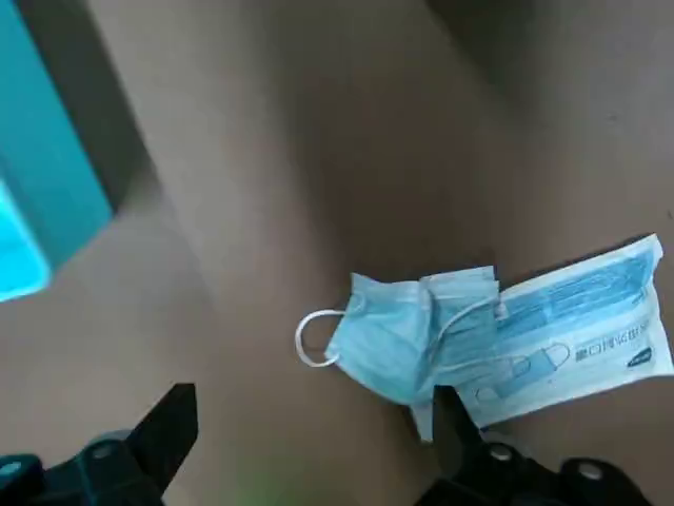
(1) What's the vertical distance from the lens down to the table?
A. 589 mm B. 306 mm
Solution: B. 306 mm
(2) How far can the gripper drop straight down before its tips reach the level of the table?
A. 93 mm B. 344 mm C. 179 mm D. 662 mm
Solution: C. 179 mm
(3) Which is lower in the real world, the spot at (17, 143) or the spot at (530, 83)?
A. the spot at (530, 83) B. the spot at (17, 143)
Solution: A. the spot at (530, 83)
